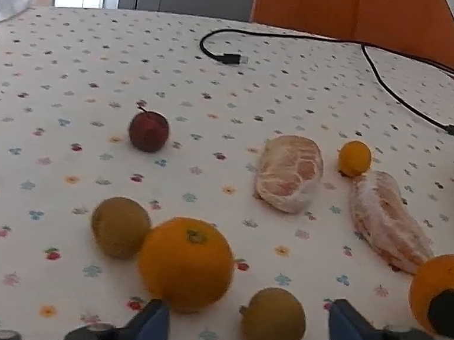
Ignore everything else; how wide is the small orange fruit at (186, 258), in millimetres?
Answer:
36
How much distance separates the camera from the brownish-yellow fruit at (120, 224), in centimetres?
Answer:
18.2
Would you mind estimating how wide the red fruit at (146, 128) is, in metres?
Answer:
0.025
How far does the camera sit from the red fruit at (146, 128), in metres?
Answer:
0.253
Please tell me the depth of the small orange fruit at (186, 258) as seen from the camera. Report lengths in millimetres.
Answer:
164
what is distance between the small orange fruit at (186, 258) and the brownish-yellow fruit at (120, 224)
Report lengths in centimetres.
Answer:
3.8
